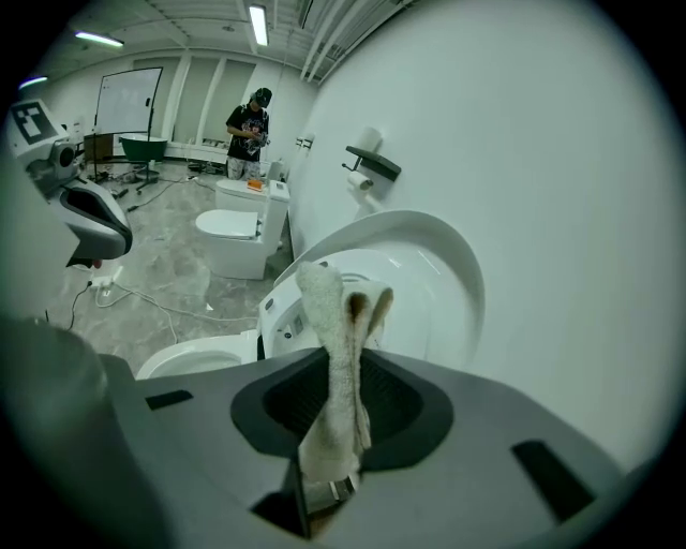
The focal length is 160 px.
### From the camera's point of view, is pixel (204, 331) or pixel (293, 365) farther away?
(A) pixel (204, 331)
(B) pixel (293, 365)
A

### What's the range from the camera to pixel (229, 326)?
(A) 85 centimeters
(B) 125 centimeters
A

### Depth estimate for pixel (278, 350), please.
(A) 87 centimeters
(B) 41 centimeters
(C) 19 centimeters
B

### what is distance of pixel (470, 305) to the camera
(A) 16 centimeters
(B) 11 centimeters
A

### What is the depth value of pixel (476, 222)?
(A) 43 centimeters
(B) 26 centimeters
B

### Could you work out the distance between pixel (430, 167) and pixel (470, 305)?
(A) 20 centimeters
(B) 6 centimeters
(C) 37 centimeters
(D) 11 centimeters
C

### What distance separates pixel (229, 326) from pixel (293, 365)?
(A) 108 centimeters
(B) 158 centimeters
A

